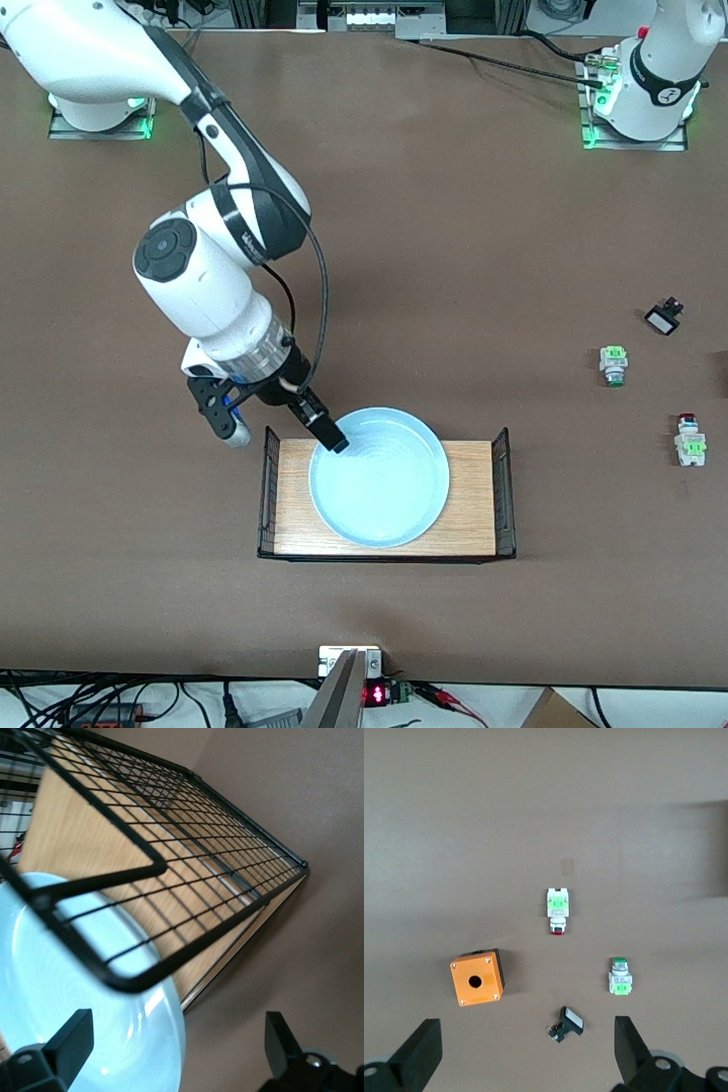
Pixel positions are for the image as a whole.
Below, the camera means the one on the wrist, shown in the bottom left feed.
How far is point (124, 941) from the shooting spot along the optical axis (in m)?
0.166

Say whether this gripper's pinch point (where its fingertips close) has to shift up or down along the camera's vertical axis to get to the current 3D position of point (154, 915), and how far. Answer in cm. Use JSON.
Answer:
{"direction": "up", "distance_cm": 5.8}

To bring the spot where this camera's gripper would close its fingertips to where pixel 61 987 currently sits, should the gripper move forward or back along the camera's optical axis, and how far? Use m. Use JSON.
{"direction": "forward", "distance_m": 0.057}

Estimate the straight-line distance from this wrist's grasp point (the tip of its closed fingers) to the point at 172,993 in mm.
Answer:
15

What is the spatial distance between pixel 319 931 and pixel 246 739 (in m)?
0.196

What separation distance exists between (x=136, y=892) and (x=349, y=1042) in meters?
0.273

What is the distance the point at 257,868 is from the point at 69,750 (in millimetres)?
125

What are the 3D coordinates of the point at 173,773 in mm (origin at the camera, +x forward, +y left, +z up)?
(276, 8, 128)

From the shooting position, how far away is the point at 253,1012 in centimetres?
33.6

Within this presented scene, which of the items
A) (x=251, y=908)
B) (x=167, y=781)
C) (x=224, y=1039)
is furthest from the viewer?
(x=224, y=1039)

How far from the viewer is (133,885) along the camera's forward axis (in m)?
0.155

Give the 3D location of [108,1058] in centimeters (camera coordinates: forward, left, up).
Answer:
(21.4, 5.3, -10.8)

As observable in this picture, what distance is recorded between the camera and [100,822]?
0.170 m

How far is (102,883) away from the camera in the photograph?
79 mm

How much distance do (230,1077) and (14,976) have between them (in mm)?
290

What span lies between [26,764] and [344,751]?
1.004ft

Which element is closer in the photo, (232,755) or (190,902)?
(190,902)

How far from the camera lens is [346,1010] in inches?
11.03

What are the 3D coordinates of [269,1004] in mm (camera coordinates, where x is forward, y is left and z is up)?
(323, -99, -106)

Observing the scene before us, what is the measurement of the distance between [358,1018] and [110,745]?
1.055ft

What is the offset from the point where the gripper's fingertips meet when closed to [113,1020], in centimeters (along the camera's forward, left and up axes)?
(3.7, 4.6, -1.4)

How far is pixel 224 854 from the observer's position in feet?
0.561

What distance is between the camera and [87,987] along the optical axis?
0.205 meters

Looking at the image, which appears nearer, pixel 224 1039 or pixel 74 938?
pixel 74 938

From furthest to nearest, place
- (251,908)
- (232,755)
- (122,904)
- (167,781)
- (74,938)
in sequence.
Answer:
1. (232,755)
2. (167,781)
3. (122,904)
4. (251,908)
5. (74,938)

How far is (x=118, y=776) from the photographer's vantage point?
0.563ft

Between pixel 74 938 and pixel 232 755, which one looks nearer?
pixel 74 938
